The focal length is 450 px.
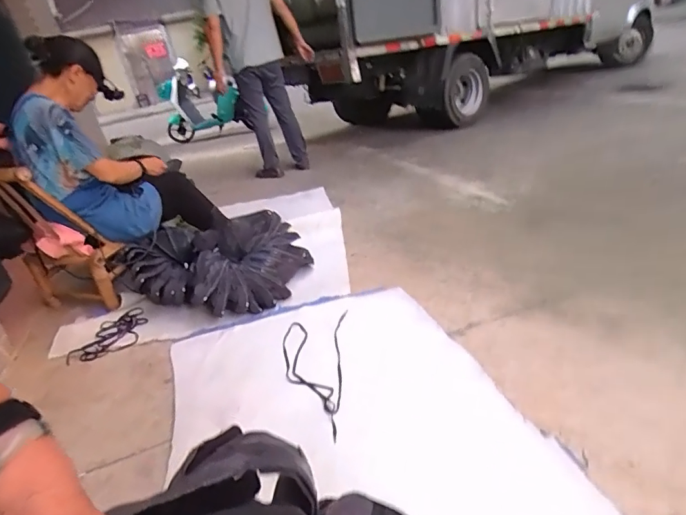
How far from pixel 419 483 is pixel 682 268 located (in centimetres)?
114.8

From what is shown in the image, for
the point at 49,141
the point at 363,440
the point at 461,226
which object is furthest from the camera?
the point at 461,226

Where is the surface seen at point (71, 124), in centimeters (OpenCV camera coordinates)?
(-91.5, -44.9, 152.2)

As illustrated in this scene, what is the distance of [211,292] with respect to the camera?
4.897 ft

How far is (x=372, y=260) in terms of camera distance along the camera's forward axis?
1856 millimetres

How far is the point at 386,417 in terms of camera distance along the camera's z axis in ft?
3.421

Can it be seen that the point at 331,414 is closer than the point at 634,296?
Yes

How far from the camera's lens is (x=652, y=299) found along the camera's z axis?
1.339 m

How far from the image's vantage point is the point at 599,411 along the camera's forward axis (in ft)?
3.270

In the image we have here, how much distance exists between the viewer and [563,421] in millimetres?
993

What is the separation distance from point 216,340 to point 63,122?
0.886 meters

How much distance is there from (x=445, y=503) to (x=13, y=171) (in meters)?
1.507

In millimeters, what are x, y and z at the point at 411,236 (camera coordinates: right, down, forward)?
(303, -93, 1993)

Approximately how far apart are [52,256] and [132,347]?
0.495 m

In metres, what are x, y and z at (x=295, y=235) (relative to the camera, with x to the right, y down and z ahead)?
(-0.188, -0.086, 1.794)

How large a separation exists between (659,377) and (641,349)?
116 mm

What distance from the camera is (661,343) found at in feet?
3.889

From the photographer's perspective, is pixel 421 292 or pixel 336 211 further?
pixel 336 211

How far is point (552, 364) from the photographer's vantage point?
114.7 cm

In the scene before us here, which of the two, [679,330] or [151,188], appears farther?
[151,188]

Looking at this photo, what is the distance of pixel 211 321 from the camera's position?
1534mm

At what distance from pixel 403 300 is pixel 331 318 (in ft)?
0.809

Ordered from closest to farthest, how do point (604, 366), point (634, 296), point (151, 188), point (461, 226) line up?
1. point (604, 366)
2. point (634, 296)
3. point (151, 188)
4. point (461, 226)
